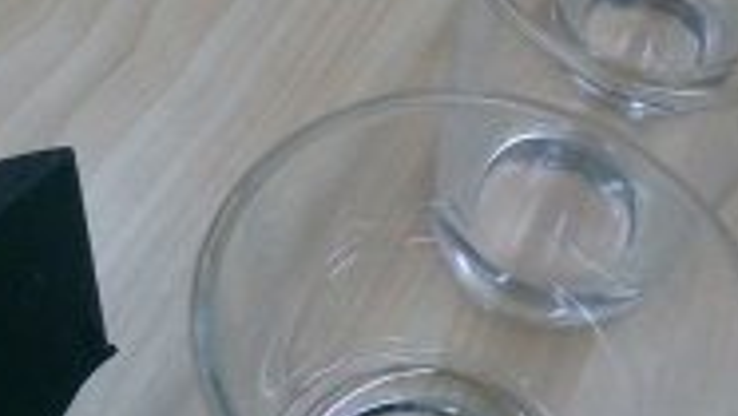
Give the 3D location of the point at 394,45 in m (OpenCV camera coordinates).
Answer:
(0.008, -0.049, 0.262)

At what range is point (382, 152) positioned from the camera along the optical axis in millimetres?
135

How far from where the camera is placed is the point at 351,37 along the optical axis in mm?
262

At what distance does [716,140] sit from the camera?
0.485 feet

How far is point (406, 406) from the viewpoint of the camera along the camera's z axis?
7.26 inches

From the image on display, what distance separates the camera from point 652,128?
144mm

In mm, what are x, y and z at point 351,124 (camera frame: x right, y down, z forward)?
(-2, -12, 125)

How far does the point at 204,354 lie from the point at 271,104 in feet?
0.486

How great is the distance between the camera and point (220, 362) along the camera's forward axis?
10.6 centimetres

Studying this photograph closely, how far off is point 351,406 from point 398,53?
118 mm

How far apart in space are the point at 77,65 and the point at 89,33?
0.013 m

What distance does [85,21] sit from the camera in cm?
25.5

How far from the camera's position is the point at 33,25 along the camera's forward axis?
252 millimetres

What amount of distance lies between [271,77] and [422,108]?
0.405ft

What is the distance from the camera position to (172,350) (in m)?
0.194

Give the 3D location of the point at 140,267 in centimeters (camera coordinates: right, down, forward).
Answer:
(-5.2, 1.4, 20.6)
